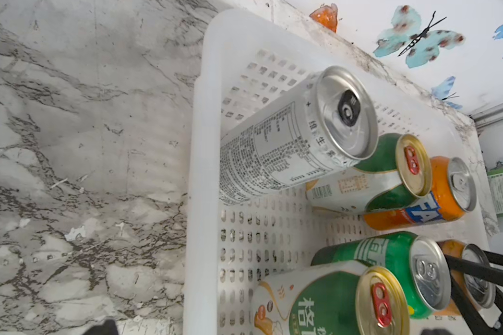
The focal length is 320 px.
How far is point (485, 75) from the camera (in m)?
0.612
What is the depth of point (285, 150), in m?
0.192
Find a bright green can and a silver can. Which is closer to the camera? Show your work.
Bright green can: pixel (411, 255), depth ≈ 24.4 cm
Silver can: pixel (312, 133), depth ≈ 17.5 cm
Comparison: 17.5 < 24.4
Closer: silver can
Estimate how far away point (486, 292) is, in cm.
27.7
